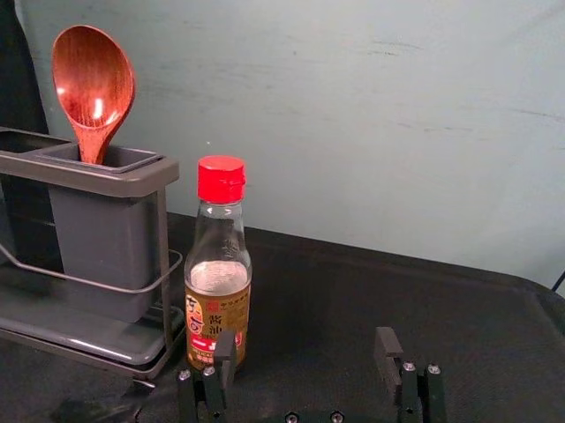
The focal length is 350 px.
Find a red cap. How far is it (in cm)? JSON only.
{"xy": [221, 172], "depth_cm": 20.2}
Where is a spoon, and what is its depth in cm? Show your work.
Position in the image: (93, 70)
Edge pixels: (61, 104), (134, 77)
Span in pixels = √((134 − 61)² + (104 − 77)²) = 78 px
True span ≈ 5.5 cm
Distance = focal length × true span ÷ span in pixels = 350 × 5.5 ÷ 78 = 24.7 cm
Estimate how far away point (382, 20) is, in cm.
64.3
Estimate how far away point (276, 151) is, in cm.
78.3
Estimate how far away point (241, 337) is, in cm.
26.5
